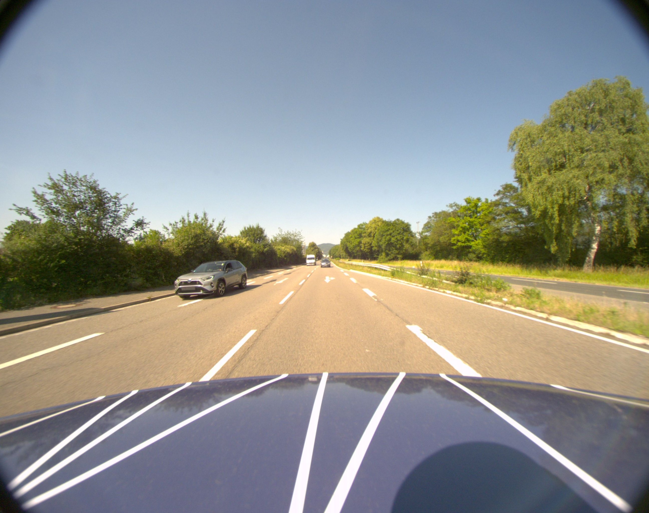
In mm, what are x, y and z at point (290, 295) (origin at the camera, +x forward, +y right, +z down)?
(10532, -1625, 1672)

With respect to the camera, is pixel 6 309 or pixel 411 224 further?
pixel 411 224

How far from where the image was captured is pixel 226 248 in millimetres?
22156

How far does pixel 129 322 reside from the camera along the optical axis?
22.9 feet

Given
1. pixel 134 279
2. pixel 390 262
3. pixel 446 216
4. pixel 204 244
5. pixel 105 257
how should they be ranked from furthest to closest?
pixel 390 262
pixel 446 216
pixel 204 244
pixel 134 279
pixel 105 257

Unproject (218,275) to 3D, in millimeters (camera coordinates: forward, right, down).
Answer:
(10548, -4957, 756)

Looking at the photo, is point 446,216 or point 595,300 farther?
point 446,216

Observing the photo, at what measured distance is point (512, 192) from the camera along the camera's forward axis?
30.4 metres

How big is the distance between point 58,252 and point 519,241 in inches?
1720

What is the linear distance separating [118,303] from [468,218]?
46284 millimetres

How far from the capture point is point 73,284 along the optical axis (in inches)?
392

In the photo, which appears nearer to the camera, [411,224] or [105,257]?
[105,257]

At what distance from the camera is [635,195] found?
14718 mm

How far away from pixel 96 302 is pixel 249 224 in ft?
81.6

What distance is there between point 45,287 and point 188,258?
8069 millimetres

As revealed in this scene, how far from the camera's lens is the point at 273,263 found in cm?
3829

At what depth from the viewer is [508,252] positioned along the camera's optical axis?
3339 cm

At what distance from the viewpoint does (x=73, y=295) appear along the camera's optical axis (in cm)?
966

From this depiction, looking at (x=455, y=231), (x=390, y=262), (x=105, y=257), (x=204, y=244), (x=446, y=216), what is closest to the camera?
(x=105, y=257)

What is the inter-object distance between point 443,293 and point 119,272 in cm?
1575

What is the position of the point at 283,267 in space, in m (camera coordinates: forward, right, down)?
(40.94, -7.66, 1.47)

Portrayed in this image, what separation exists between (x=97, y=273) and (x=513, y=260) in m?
44.0

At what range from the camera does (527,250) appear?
30263 millimetres
